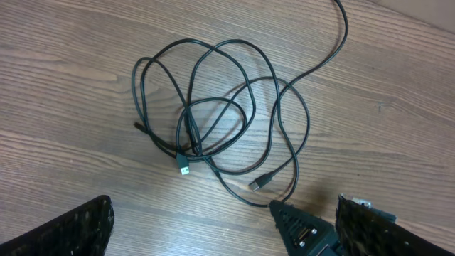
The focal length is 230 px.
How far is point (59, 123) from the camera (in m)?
0.348
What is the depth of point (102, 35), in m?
0.351
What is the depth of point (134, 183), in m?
0.369
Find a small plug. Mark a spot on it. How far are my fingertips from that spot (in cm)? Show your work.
Where the fingertips would meet: pixel (225, 210), depth ≈ 9.5 cm
Small plug: pixel (182, 160), depth ≈ 35.6 cm
Forward = object depth - fingertip depth = 35.6 - 9.5 = 26.1 cm
Right of the fingertips ≈ -7.0 cm
Down from the fingertips ≈ 1.6 cm
Distance = sqrt(forward^2 + right^2 + down^2) = sqrt(26.1^2 + (-7.0)^2 + 1.6^2) = 27.1 cm
